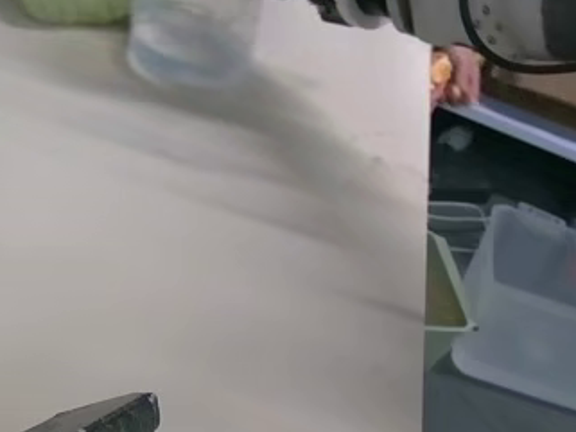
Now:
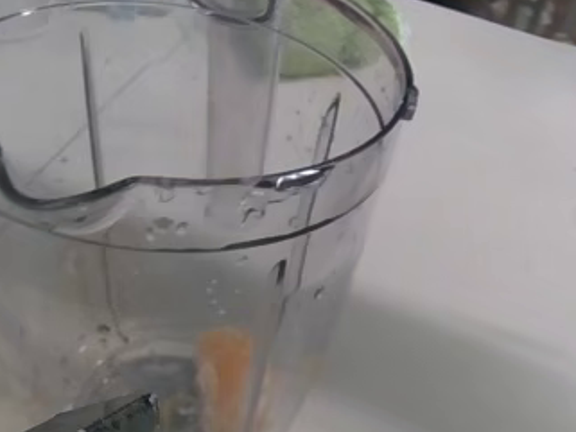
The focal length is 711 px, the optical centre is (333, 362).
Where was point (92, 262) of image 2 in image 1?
out of view
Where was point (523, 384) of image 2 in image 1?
[275, 362]
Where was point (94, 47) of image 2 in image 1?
out of view
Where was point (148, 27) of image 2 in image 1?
out of view
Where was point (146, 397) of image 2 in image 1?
on the gripper
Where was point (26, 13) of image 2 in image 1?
out of view
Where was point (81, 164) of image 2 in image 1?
out of view
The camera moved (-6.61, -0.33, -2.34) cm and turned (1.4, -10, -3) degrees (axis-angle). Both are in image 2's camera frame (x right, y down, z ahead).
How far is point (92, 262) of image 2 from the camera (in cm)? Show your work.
Same point in image 1: out of view, so can't triangulate
Estimated depth ≈ 15.9 cm
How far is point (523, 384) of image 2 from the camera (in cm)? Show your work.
Same point in image 1: (275, 362)
Lens distortion: small
With the camera's turn undone = (275, 362) rotated by (-1.4, 10, 3) degrees = (399, 380)
Disparity in x = 399 − 523 = -124 px
Pixels from centre = 399 − 333 = 66 px
Depth = (focal length × move right − pixels from centre × move ahead) / disparity = (711 × (-6.61) − 66 × (-2.34)) / (-124) = (-4699.71 − (-154.44)) / (-124) = -4545.27 / (-124) = 36.7 cm
